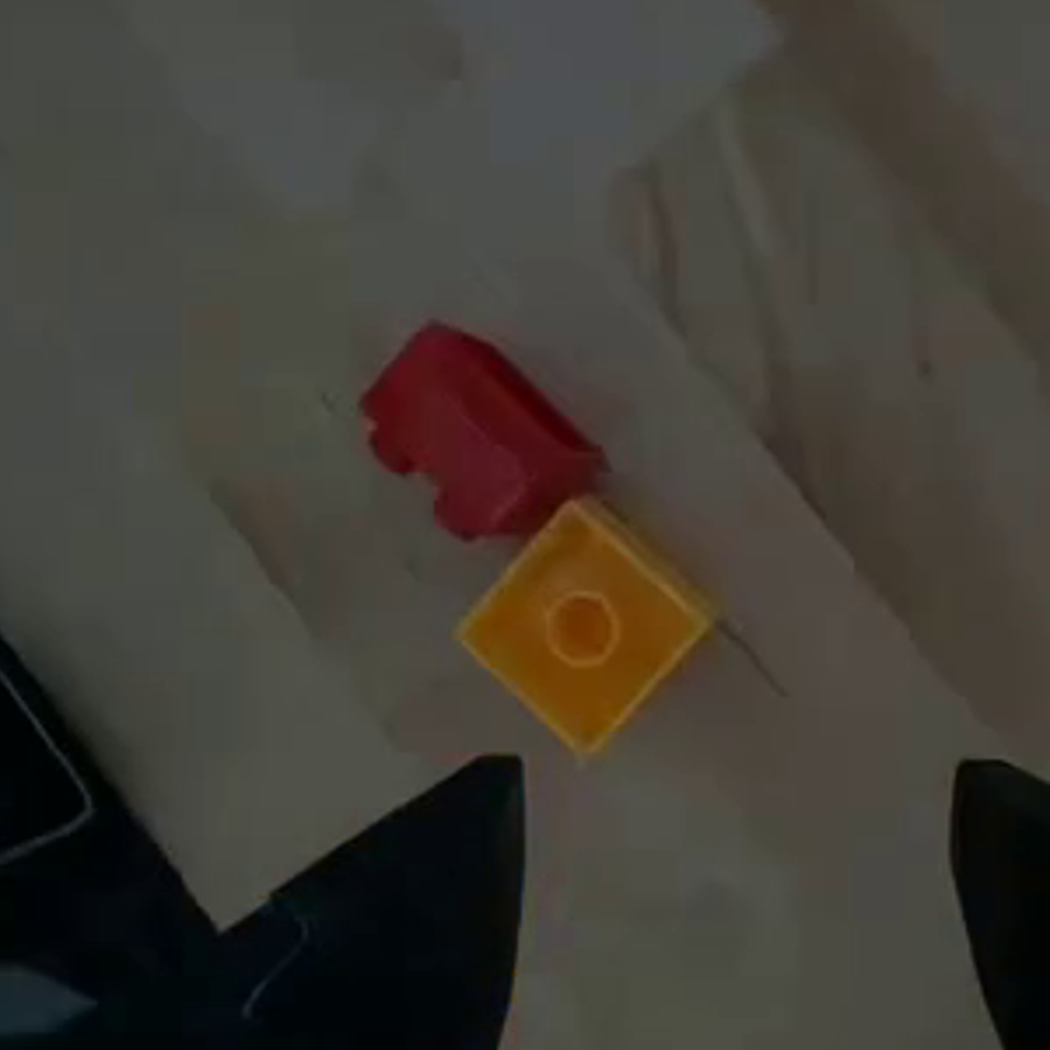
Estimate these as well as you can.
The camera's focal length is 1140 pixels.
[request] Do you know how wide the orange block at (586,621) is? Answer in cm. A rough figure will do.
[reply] 3 cm
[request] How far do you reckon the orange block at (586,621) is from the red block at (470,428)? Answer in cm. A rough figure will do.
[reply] 4 cm
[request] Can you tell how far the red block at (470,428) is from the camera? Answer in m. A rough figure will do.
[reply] 0.18 m
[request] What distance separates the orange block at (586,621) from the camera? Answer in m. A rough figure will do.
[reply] 0.19 m
